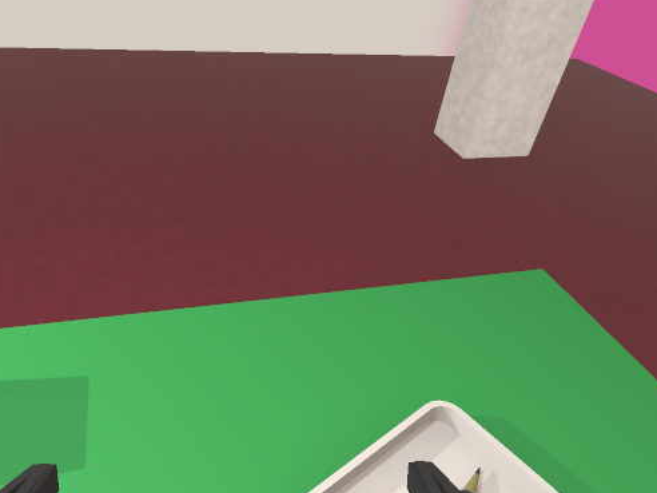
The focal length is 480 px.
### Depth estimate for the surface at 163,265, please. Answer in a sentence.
Judging by eye, the surface at 163,265 is 1.9 m from the camera.

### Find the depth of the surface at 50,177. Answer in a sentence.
Seen from the camera, the surface at 50,177 lies at a depth of 2.3 m.

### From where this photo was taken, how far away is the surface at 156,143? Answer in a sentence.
In camera coordinates, the surface at 156,143 has a depth of 2.7 m.

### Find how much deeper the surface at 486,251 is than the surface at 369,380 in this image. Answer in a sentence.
From the viewpoint, the surface at 486,251 is farther than the surface at 369,380 by approximately 1.9 m.

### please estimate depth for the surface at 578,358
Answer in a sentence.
From the viewpoint of this photo, the surface at 578,358 is 0.4 m away.

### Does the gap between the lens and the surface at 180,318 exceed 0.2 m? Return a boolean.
True

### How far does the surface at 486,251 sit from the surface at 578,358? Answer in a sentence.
The straight-line distance between the surface at 578,358 and the surface at 486,251 is 1.9 m.

